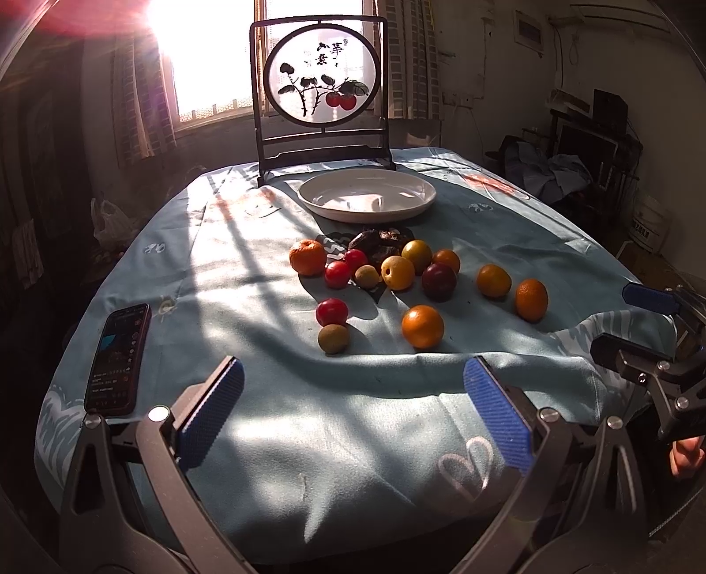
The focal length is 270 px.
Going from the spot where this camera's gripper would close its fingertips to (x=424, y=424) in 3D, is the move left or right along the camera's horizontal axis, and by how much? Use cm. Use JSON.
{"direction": "right", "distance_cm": 5.0}

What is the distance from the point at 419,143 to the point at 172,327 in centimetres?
141.5

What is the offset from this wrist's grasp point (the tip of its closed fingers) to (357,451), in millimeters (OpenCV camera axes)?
(3, 76, 20)

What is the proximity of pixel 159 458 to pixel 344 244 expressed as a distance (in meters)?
0.360

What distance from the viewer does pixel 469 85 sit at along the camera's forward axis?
43.79 inches

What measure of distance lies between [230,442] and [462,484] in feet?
0.533

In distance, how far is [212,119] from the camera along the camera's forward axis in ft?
3.315

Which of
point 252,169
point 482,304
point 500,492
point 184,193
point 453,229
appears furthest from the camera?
point 252,169

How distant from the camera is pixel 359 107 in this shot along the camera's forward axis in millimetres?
602

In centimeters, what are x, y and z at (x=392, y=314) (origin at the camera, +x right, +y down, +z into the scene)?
(4.1, 3.5, 27.4)

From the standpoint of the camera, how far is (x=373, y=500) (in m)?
0.123

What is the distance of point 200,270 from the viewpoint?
0.342 metres

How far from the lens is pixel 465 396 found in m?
0.186

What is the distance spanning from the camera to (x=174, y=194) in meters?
1.141

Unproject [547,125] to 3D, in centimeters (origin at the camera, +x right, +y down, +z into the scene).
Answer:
(122.5, -97.7, 117.0)

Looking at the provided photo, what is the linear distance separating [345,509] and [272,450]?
64 mm

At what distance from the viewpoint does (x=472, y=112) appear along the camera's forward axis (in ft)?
3.972

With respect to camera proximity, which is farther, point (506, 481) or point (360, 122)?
point (360, 122)

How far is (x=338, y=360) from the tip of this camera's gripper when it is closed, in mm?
93

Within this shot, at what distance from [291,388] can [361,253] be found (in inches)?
7.18

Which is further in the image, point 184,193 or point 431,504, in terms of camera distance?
point 184,193

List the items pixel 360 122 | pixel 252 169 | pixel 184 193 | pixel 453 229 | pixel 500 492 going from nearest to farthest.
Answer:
pixel 500 492 < pixel 453 229 < pixel 184 193 < pixel 252 169 < pixel 360 122

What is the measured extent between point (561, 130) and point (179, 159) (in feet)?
7.135

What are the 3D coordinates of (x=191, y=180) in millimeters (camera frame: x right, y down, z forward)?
(-817, -503, 1133)

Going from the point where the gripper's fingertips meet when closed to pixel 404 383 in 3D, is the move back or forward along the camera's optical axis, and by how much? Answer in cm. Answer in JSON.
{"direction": "forward", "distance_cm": 7.2}

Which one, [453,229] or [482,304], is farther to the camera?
[453,229]

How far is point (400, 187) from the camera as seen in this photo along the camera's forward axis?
54.7cm
